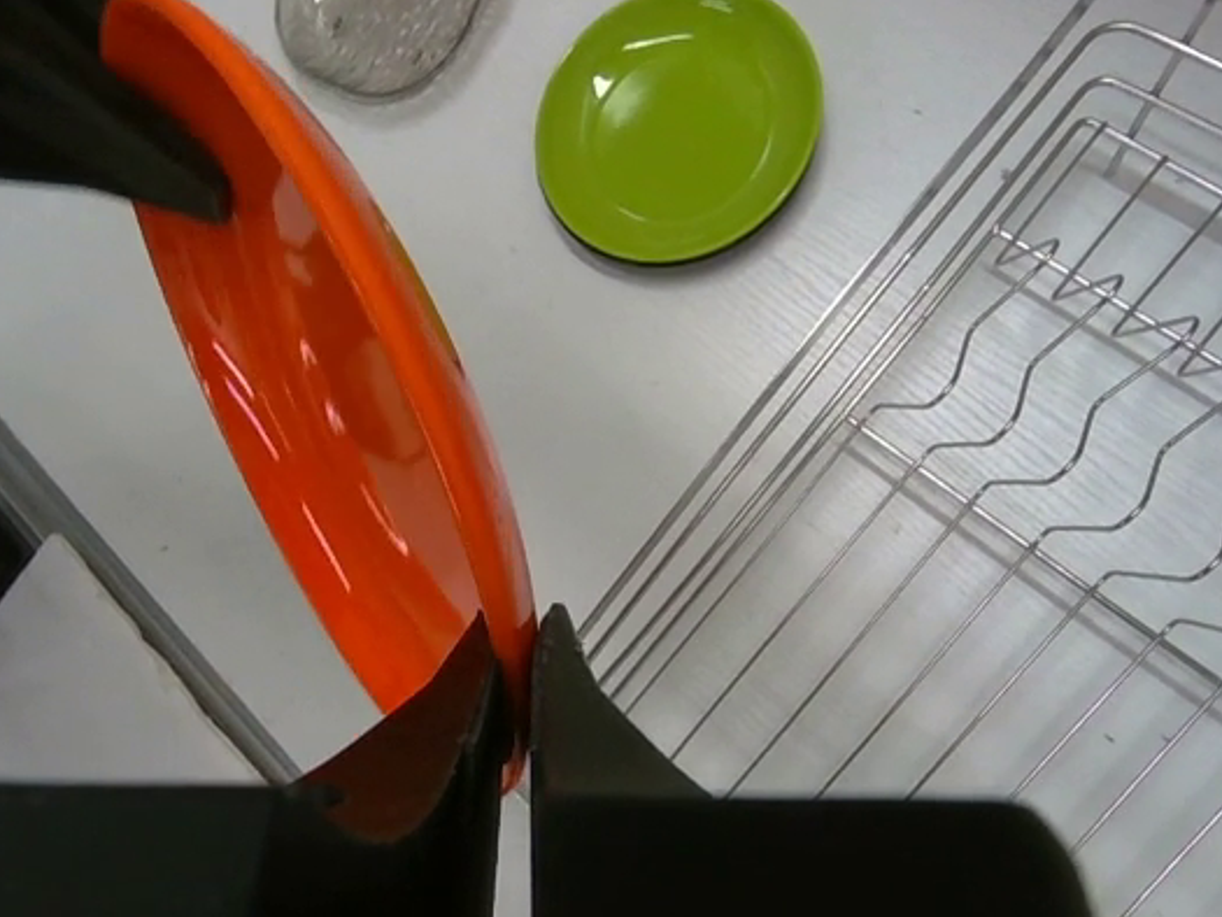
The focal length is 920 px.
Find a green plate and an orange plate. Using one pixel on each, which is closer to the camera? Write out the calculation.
Green plate: pixel (680, 115), depth ≈ 48.5 cm
Orange plate: pixel (313, 333), depth ≈ 20.1 cm
Compare the depths: 20.1 < 48.5
Closer to the camera: orange plate
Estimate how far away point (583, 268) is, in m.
0.503
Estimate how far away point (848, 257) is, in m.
0.459
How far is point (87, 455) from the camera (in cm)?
60.2
